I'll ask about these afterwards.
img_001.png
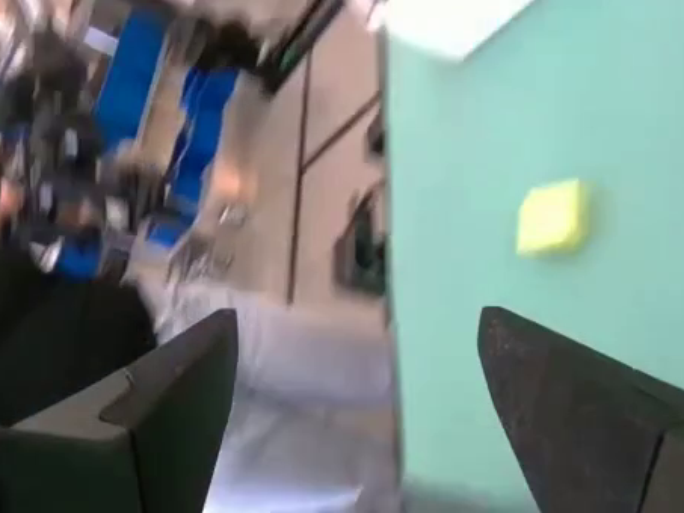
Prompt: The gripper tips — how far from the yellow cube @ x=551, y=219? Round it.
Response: 20 cm

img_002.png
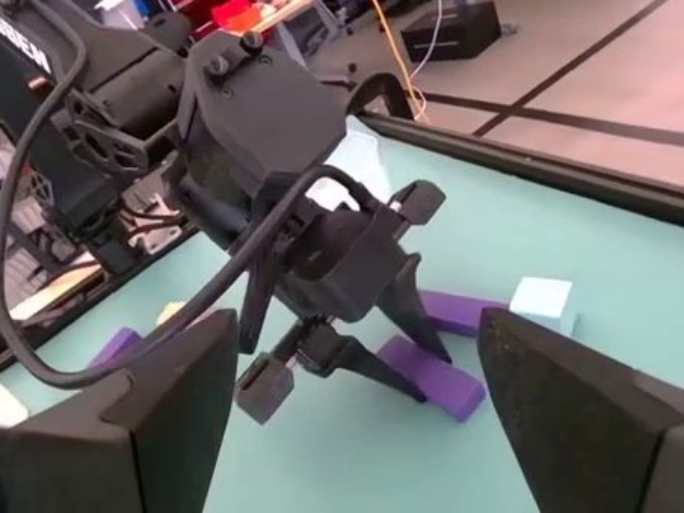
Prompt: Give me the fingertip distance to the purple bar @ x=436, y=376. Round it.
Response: 22 cm

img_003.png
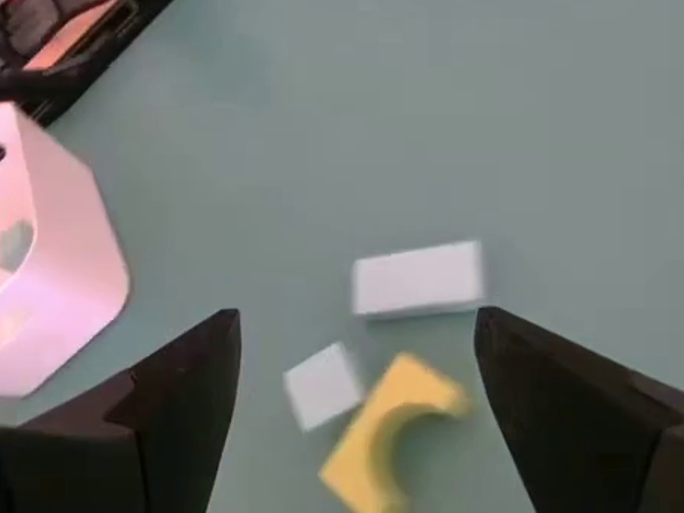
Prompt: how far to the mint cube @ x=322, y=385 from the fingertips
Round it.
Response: 11 cm

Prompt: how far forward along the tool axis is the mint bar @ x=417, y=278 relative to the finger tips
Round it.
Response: 11 cm

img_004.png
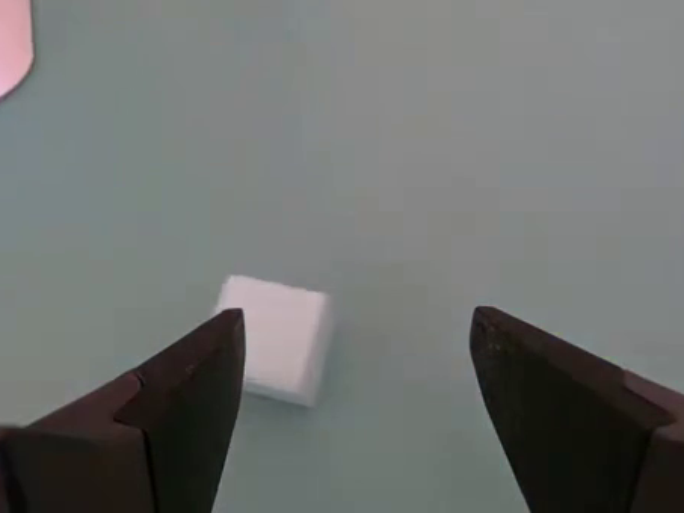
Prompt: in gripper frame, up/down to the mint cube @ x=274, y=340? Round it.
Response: down 2 cm

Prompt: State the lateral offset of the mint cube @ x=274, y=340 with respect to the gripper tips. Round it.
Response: left 2 cm

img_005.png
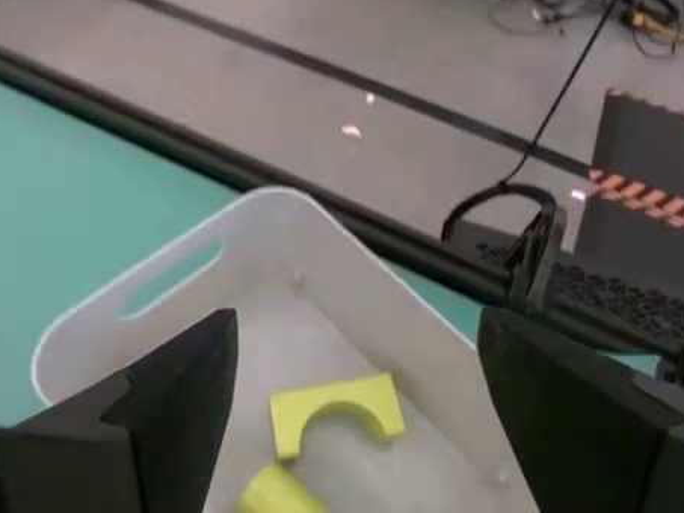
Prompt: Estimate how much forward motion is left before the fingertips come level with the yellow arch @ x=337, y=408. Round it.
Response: 10 cm

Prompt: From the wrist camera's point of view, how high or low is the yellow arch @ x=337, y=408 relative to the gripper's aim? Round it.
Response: down 10 cm

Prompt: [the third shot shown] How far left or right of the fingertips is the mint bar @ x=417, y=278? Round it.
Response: right 4 cm

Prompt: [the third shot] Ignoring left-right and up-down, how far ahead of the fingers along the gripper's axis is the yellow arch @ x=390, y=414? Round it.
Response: 7 cm

